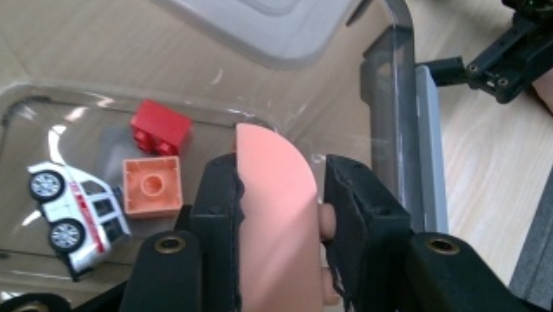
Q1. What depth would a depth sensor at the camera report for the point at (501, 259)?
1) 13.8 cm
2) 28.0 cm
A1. 2

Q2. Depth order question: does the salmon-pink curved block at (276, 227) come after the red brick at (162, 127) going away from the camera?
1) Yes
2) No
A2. 2

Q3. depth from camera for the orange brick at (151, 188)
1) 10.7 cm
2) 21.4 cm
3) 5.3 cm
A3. 2

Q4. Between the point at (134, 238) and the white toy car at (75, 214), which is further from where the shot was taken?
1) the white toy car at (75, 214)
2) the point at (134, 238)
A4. 2

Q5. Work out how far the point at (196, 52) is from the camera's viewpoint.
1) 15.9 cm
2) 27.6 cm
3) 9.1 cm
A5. 2

